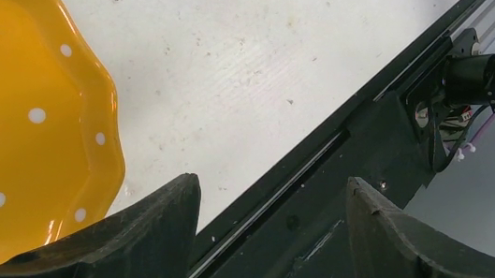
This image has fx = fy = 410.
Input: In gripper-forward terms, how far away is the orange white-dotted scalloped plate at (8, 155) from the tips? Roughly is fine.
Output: Roughly 3 centimeters ahead of the tips.
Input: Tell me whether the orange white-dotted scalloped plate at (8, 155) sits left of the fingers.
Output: Yes
